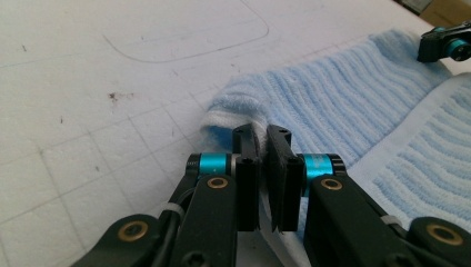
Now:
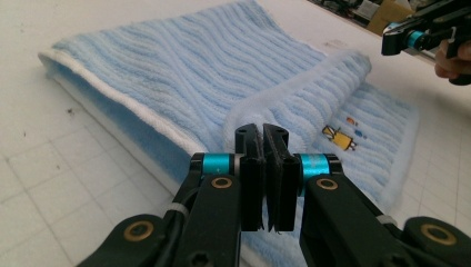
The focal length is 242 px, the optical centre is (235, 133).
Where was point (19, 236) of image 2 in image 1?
[50, 258]
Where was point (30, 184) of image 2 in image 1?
[65, 187]
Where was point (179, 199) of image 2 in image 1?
on the gripper
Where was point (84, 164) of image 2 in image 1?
[127, 167]
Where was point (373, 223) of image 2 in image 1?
on the gripper
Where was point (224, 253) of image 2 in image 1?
on the gripper
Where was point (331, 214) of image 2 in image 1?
on the gripper
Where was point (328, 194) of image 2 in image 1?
on the gripper
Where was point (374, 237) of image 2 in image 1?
on the gripper
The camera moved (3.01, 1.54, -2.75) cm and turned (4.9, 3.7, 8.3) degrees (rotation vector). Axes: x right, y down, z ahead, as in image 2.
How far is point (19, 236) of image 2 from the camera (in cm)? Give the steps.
Same point in image 1: (50, 258)
Lens distortion: small
With the camera's turn undone = (50, 258) rotated by (-4.9, -3.7, -8.3) degrees = (37, 323)
Disparity in y = 323 - 236 = 87 px
Pixels from centre = 323 - 133 = 190 px
Depth = (focal length × move down - pixels from centre × move ahead) / disparity = (242 × 1.54 - 190 × (-2.75)) / 87 = (372.68 - (-522.5)) / 87 = 895.18 / 87 = 10.3 cm
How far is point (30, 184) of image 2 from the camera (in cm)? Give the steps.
Same point in image 1: (65, 187)
Lens distortion: small
With the camera's turn undone = (65, 187) rotated by (-4.9, -3.7, -8.3) degrees = (47, 240)
Disparity in y = 240 - 184 = 56 px
Pixels from centre = 240 - 133 = 107 px
Depth = (focal length × move down - pixels from centre × move ahead) / disparity = (242 × 1.54 - 107 × (-2.75)) / 56 = (372.68 - (-294.25)) / 56 = 666.93 / 56 = 11.9 cm
